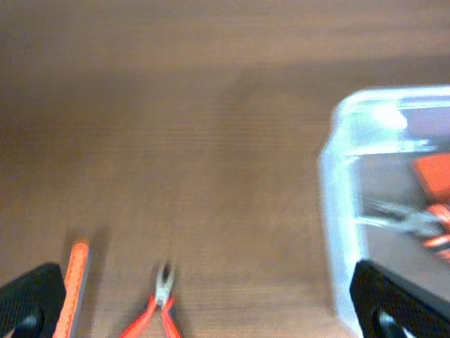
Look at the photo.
**Question:** From the jaws, how far left or right is the pliers at (162, 300)?
**Answer:** 0.044 metres to the left.

**Question:** What distance is the pliers at (162, 300) from the camera at?
**Answer:** 0.285 metres.

